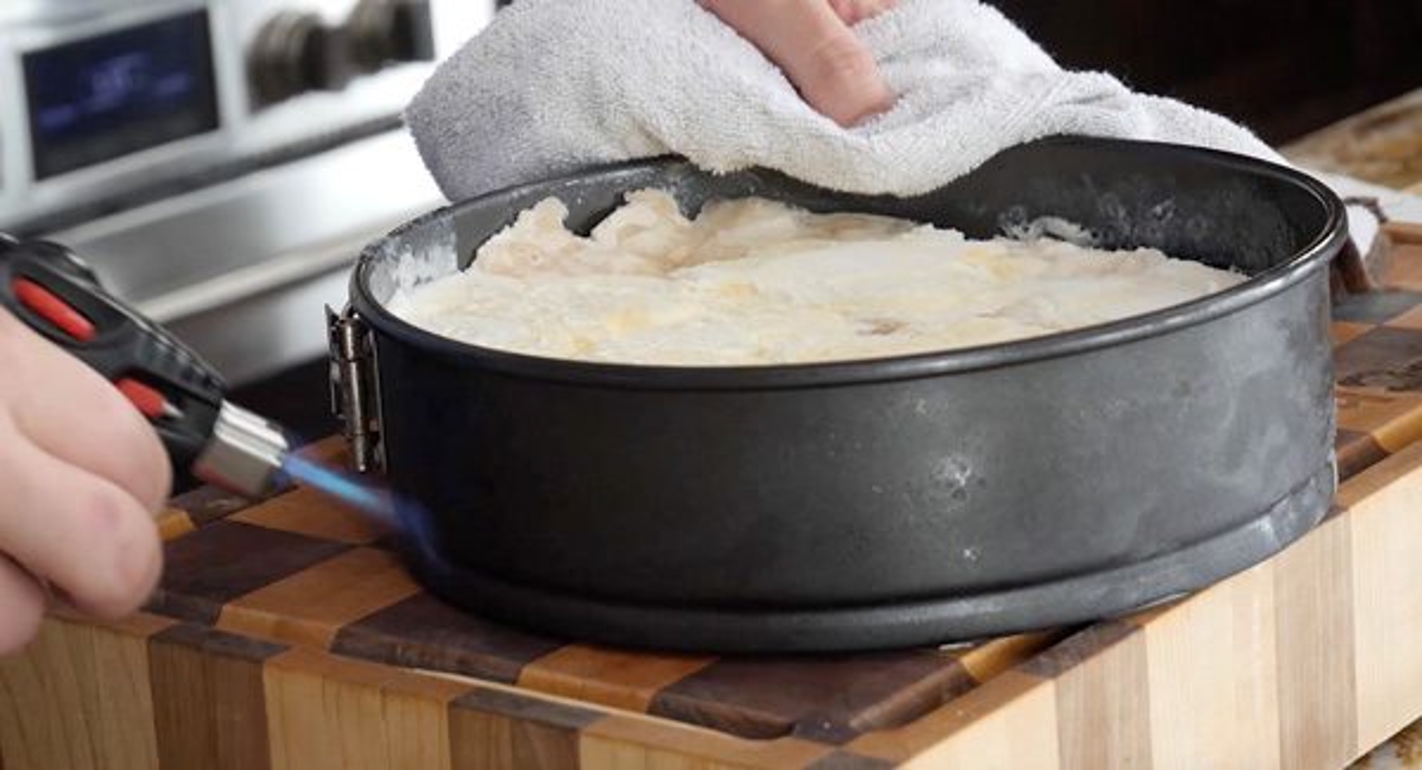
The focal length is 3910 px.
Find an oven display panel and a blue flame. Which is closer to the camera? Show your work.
Oven display panel: at (119, 93), depth ≈ 162.4 cm
Blue flame: at (344, 489), depth ≈ 103.4 cm
Compare the depths: 103.4 < 162.4
Closer: blue flame
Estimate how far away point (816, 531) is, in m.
0.891
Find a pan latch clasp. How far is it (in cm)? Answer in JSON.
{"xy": [354, 387], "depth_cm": 97.6}
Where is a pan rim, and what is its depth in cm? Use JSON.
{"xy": [878, 366], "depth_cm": 87.3}
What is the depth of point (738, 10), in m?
1.104
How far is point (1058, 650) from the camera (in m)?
0.905
